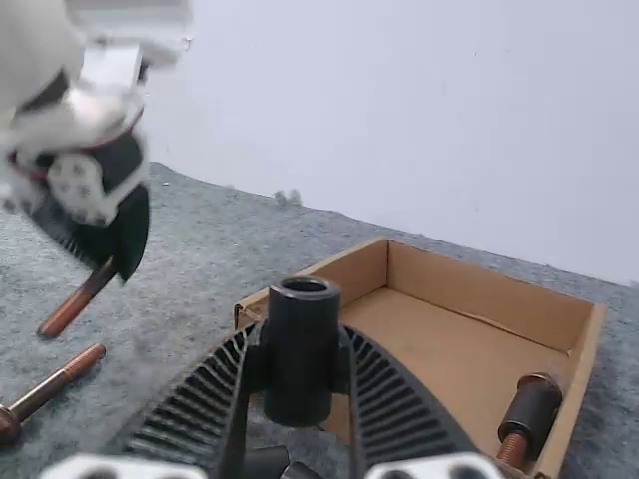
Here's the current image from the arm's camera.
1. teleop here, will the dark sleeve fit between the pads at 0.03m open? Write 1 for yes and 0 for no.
1
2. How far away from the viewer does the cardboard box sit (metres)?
~0.307m
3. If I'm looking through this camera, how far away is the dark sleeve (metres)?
~0.110m
